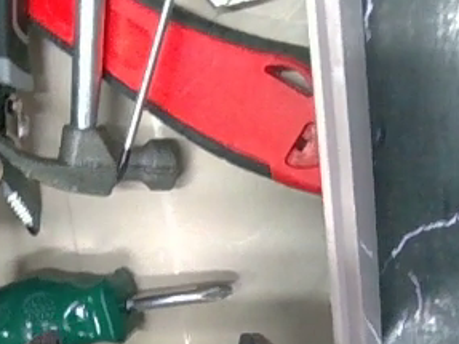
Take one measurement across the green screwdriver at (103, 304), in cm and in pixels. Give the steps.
Actual span ≈ 2.3 cm
Opposite edges: (100, 275), (107, 341)
Span in pixels = √((107 − 100)² + (341 − 275)²) = 66 px
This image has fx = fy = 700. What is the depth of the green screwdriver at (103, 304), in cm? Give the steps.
Distance from the camera = focal length × actual span ÷ span in pixels = 700 × 2.3 ÷ 66 = 24.4 cm
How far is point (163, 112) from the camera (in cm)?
22.5
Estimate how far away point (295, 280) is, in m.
0.24
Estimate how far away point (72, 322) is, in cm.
24.9
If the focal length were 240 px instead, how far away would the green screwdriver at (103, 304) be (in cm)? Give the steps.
Distance from the camera = focal length × actual span ÷ span in pixels = 240 × 2.3 ÷ 66 = 8.4 cm
